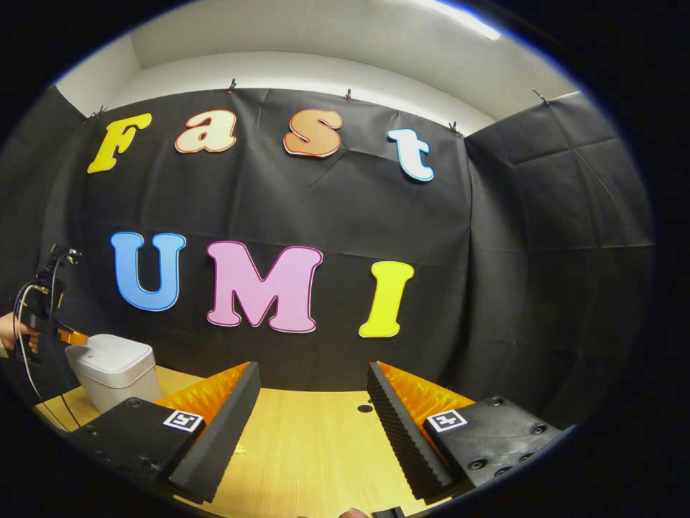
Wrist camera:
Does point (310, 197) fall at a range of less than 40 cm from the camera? no
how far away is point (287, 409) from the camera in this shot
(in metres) I'd estimate 0.601 m.
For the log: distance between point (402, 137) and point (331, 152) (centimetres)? They're about 35.3 cm apart.
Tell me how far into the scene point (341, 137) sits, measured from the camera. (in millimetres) Depth: 815 mm.
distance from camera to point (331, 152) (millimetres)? Maybe 806 mm.
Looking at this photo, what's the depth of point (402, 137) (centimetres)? Maybe 88.2 cm.
